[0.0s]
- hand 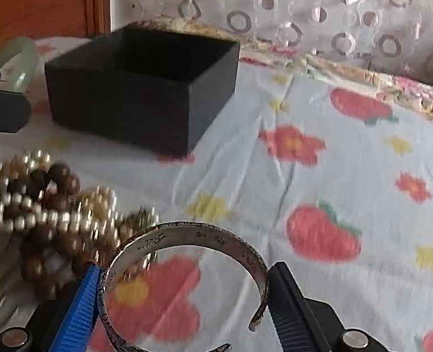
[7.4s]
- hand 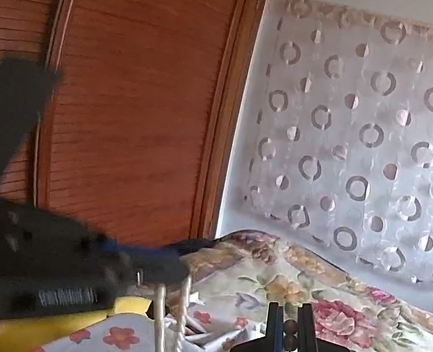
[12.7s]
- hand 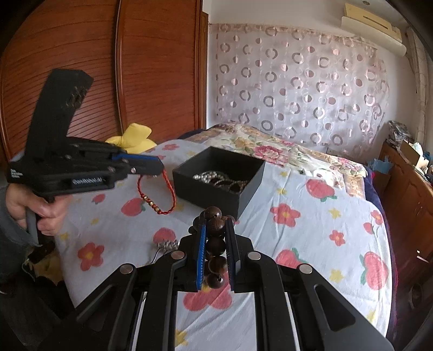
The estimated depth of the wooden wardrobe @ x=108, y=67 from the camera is 23.2 in.
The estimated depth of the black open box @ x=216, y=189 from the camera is 9.5 in.
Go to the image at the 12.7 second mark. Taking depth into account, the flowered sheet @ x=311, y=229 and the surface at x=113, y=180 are 11.3 in apart.
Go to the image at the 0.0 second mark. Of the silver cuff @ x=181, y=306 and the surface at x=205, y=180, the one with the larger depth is the surface at x=205, y=180.
